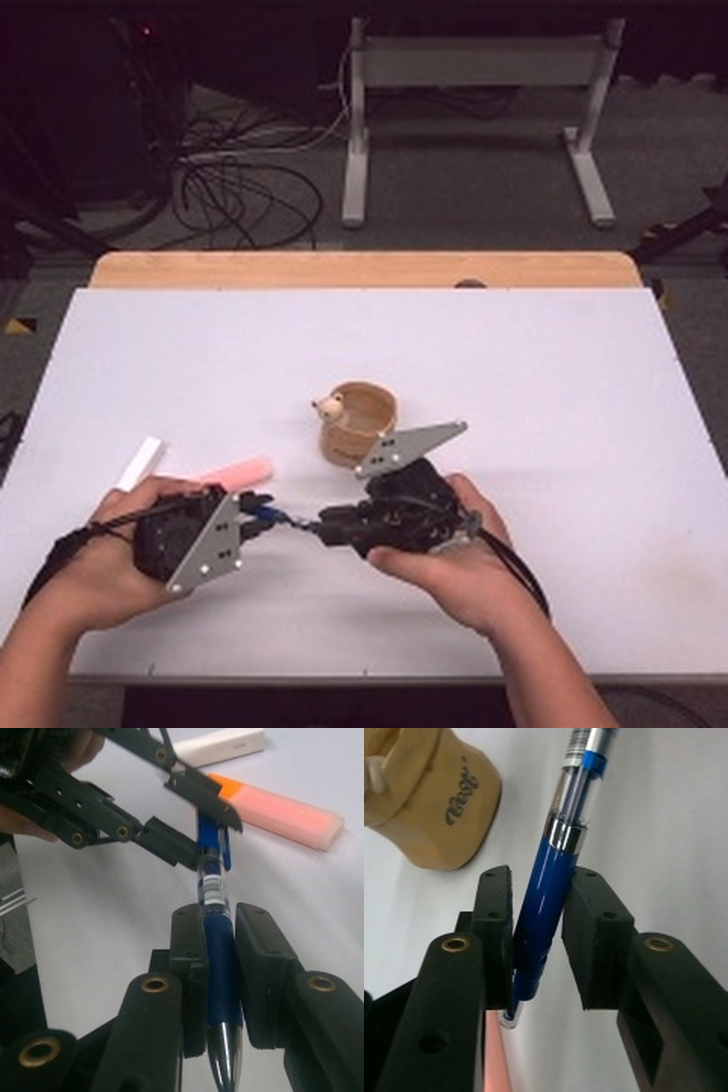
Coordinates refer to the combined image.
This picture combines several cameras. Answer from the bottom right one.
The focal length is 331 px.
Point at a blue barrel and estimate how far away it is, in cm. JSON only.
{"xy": [549, 871], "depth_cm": 9.5}
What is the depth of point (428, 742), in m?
0.169
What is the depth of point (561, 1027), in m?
0.153
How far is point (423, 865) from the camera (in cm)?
21.7
